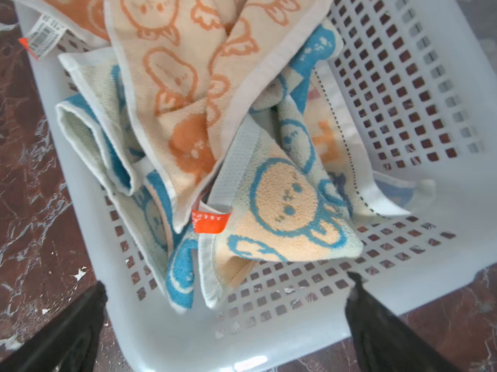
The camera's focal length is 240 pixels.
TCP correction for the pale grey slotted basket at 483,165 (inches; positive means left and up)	[-6.7, +0.5]
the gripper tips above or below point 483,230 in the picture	below
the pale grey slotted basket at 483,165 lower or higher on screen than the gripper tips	higher
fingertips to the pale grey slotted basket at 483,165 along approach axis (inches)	2.9
